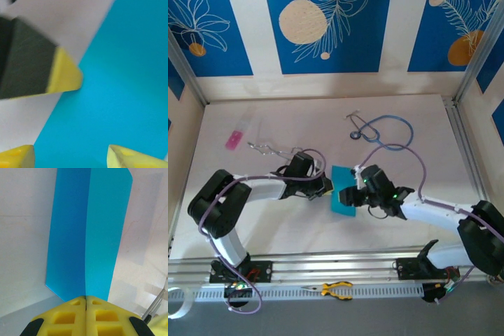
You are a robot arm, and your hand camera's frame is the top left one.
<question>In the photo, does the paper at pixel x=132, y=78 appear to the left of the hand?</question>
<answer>Nope</answer>
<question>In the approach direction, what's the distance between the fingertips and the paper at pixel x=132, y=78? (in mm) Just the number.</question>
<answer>75</answer>
